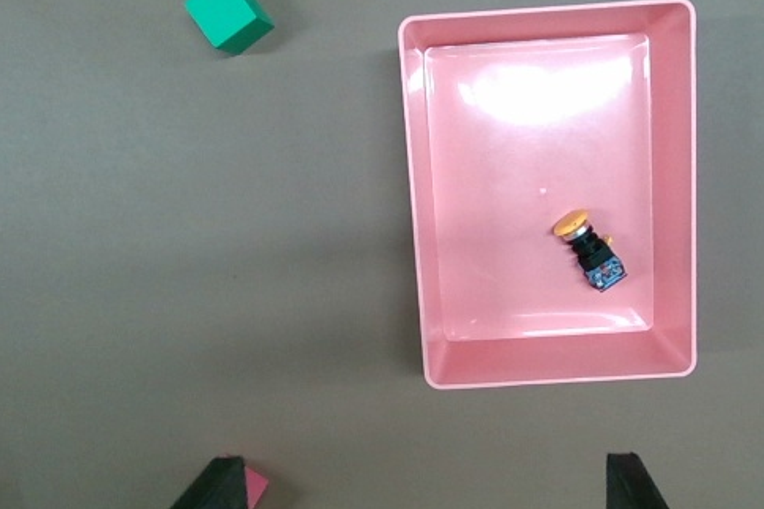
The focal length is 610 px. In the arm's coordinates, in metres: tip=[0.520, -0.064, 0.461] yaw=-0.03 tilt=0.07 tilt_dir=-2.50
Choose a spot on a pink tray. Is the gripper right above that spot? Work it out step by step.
Pink tray: at (417, 209)
Spot straight below the gripper: (476, 228)
Gap right in the image: about -0.047 m
Gap up in the image: about 0.030 m
Image right, in the arm's axes = (cos(yaw), sin(yaw)) = (cos(-0.03), sin(-0.03)) = (1.000, -0.030)
Image up, in the arm's axes = (-sin(yaw), cos(yaw)) = (0.030, 1.000)
Move = gap right * image right + gap up * image up = -0.047 * (1.000, -0.030) + 0.030 * (0.030, 1.000) = (-0.046, 0.031) m
Goal = tip + move = (0.520, -0.064) + (-0.046, 0.031) = (0.474, -0.033) m
Length of the move = sqrt((-0.046)^2 + 0.031^2) = 0.055 m
Lined up (within 0.02 m)? 0.055 >= 0.02, so no
